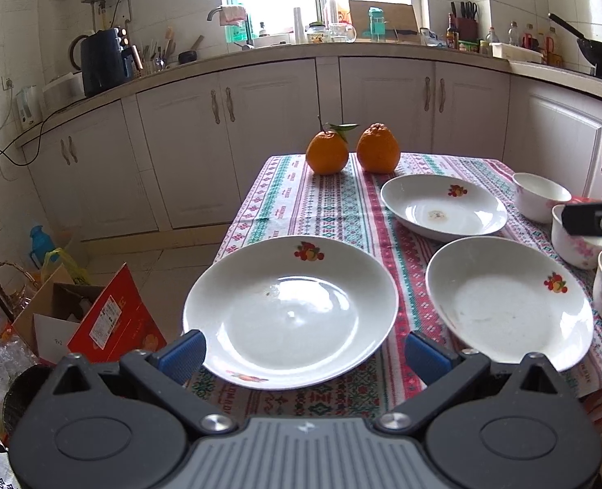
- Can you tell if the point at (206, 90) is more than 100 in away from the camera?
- No
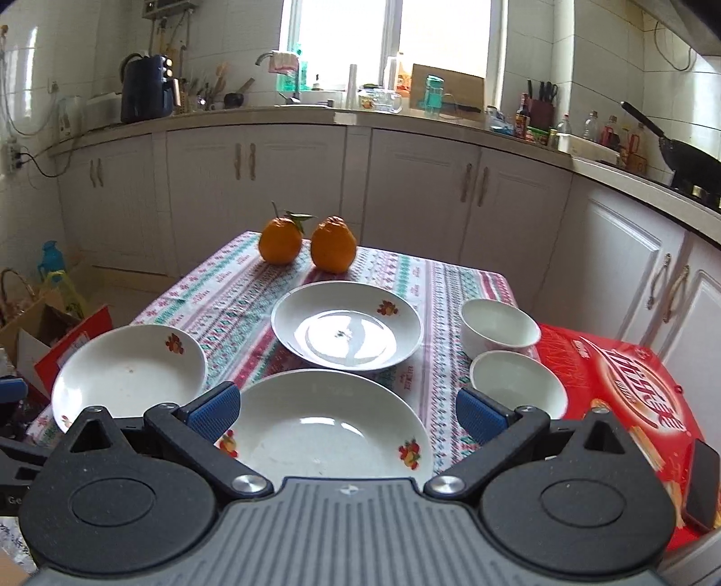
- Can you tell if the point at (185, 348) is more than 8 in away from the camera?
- Yes
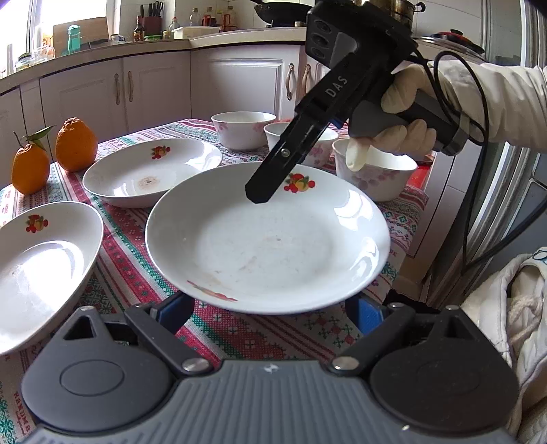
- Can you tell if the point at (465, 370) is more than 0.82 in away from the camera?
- Yes
